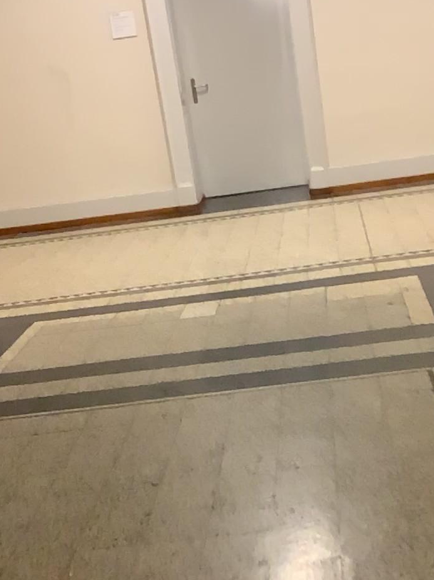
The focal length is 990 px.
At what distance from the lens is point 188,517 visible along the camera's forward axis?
10.2ft

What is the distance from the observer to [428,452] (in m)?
3.28

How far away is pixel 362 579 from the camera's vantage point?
2588 mm

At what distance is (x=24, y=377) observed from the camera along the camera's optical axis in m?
4.76

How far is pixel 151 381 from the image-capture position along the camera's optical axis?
4.44 m

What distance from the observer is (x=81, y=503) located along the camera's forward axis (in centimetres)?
332

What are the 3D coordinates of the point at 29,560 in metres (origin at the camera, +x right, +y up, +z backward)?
(-0.56, -0.81, -2.99)

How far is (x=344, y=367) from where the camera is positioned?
4212 millimetres

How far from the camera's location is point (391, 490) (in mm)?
3060

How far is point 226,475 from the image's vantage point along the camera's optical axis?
337 cm

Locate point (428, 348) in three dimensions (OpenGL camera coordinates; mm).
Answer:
(915, -254, -4255)
